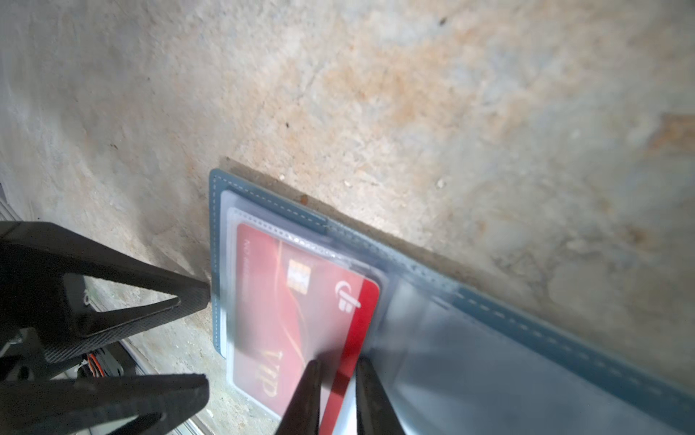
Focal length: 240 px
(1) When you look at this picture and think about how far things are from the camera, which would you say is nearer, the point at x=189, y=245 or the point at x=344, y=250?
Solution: the point at x=344, y=250
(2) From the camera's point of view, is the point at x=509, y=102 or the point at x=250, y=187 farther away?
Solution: the point at x=250, y=187
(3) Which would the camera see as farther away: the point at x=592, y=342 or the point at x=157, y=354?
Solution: the point at x=157, y=354
